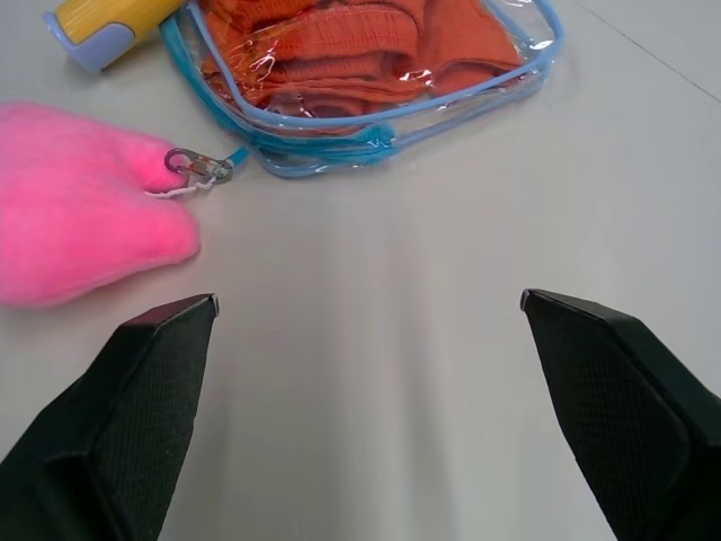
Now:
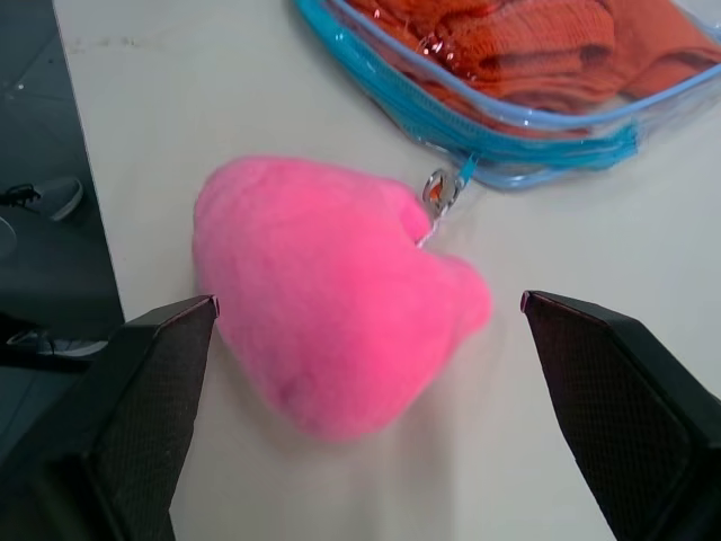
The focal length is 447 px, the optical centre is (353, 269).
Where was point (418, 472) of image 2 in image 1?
hidden
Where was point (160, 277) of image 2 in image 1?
out of view
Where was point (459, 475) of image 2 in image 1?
hidden
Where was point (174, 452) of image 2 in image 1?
on the gripper
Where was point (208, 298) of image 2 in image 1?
on the gripper
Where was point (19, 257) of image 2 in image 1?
out of view
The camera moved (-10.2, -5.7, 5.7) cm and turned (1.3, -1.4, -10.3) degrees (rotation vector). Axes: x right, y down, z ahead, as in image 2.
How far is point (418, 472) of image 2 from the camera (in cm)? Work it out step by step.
In image 1: hidden, so can't triangulate
Depth ≈ 14.9 cm
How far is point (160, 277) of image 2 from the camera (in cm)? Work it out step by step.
In image 1: out of view, so can't triangulate
Depth ≈ 17.4 cm
